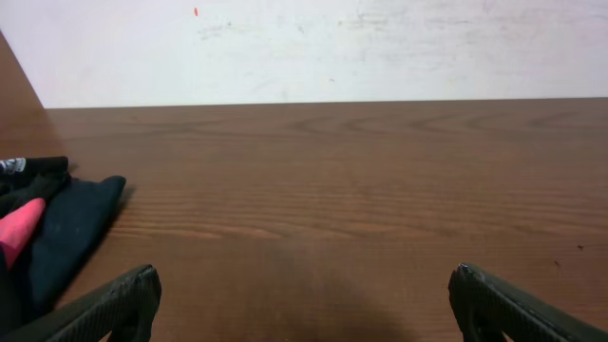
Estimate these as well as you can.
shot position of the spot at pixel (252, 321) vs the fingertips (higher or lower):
lower
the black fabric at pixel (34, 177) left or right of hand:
left
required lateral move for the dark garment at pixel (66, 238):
left
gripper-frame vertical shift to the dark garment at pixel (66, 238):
116 mm down
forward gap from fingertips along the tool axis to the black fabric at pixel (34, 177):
252 mm
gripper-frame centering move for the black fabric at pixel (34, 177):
324 mm left; 94 mm down
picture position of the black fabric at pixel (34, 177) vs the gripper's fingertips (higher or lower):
higher
